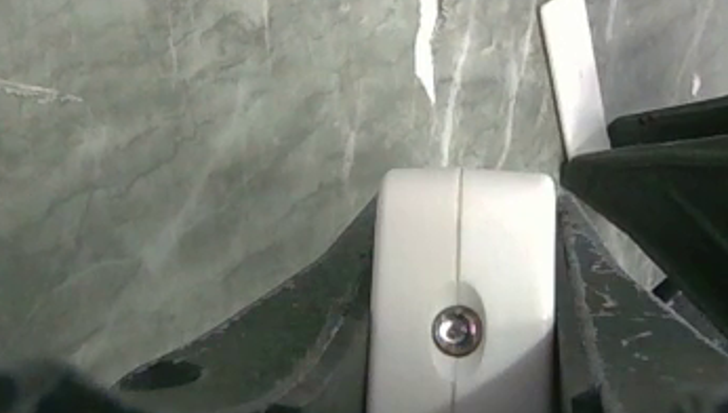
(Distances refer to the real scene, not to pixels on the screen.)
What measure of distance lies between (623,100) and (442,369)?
0.773 feet

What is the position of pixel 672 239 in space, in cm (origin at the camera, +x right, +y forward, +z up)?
(9.1, 26.0, -1.0)

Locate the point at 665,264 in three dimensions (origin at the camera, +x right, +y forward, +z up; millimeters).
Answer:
(90, 265, -18)

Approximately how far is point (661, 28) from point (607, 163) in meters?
0.09

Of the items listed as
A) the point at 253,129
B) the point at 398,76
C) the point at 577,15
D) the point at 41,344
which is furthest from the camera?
the point at 577,15

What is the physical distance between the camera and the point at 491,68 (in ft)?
0.83

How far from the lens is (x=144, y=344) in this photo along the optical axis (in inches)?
7.21

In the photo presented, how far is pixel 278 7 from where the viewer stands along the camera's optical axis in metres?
0.20

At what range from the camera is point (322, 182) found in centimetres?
21.1

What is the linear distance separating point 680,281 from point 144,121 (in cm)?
16.5

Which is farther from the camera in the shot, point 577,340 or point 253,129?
point 253,129

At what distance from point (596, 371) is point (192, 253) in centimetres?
12.3

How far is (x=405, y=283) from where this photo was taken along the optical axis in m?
0.10

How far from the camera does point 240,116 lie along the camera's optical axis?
19.2 centimetres

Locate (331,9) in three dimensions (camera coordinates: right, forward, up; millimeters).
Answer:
(-7, 206, 44)

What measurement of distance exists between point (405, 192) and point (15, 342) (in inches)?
3.52

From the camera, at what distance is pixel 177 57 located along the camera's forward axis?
179 millimetres

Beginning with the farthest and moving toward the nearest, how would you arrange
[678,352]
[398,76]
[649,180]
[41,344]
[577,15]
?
1. [577,15]
2. [649,180]
3. [398,76]
4. [41,344]
5. [678,352]

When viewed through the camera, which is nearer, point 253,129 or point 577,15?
point 253,129

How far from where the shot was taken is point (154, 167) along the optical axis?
0.18m

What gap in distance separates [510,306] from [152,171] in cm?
9.7

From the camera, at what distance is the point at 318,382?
0.259 ft

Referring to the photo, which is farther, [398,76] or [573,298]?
[398,76]
